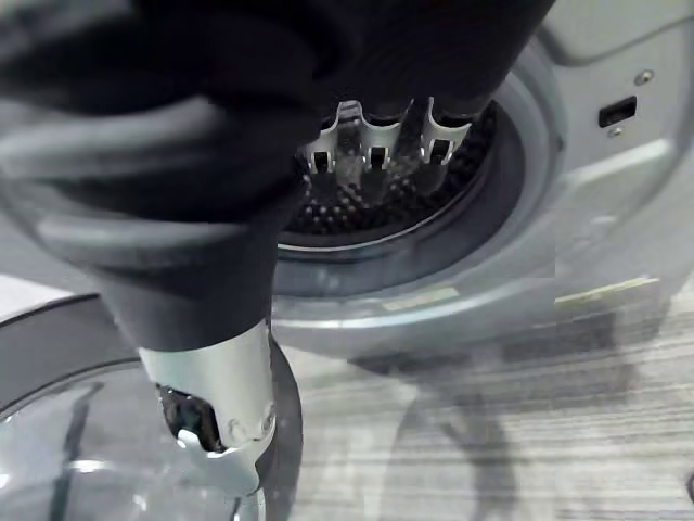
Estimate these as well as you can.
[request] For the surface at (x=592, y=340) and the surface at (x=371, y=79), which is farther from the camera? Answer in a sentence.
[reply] It's the surface at (x=592, y=340).
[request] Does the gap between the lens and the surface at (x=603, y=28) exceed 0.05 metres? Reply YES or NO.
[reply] YES
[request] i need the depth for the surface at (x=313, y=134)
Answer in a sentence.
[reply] The surface at (x=313, y=134) sits about 0.064 metres away.
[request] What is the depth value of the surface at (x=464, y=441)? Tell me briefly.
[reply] Depth: 0.522 metres.
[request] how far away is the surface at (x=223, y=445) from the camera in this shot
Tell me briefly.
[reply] Roughly 0.074 metres.
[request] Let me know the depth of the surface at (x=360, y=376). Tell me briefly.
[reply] Looks like 0.660 metres.
